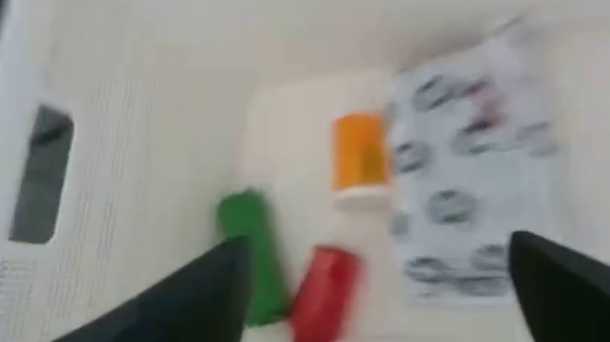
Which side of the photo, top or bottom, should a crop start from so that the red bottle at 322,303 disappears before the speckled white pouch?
Bottom.

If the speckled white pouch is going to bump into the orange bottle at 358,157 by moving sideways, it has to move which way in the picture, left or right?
Left.

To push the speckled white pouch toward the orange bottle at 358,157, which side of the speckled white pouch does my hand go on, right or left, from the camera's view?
Right.

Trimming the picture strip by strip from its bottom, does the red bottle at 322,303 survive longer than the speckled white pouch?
No.

